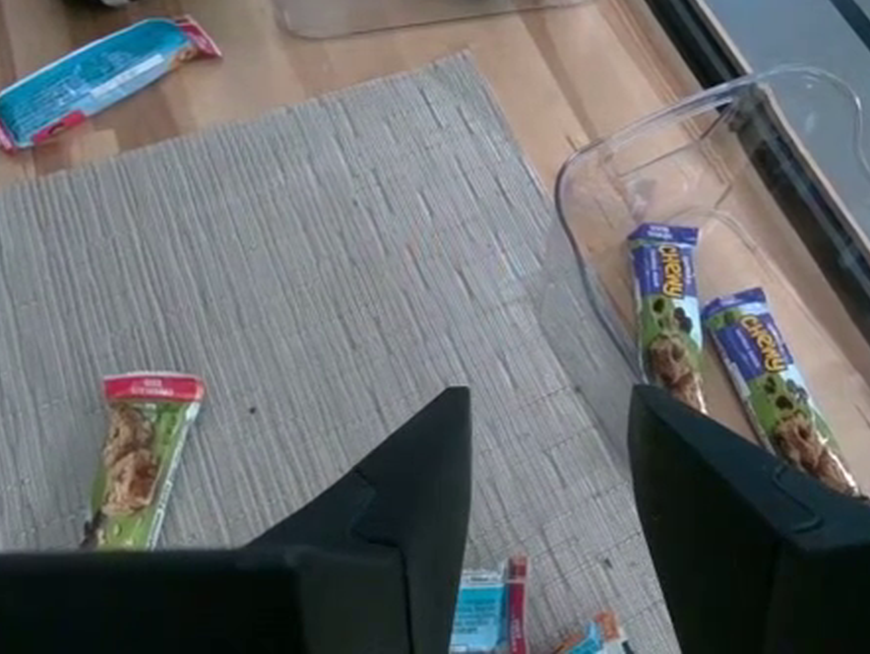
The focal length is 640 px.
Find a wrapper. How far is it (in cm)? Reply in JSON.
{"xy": [768, 381], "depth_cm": 33.3}
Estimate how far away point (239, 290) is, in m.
0.340
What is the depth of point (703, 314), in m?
0.355
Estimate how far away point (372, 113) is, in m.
0.395
